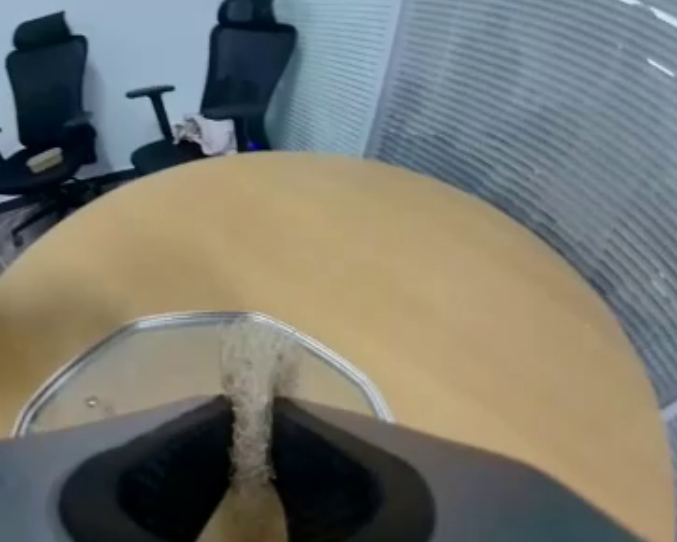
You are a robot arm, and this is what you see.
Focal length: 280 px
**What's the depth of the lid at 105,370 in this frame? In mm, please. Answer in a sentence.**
The depth at the lid at 105,370 is 179 mm.

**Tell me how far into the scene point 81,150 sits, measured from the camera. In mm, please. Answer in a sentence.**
In this image, the depth of point 81,150 is roughly 928 mm.

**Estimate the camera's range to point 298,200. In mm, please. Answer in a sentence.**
Looking through the camera, point 298,200 is about 447 mm away.

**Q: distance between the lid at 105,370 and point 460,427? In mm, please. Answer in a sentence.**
Measured point to point, the lid at 105,370 and point 460,427 are 320 mm apart.

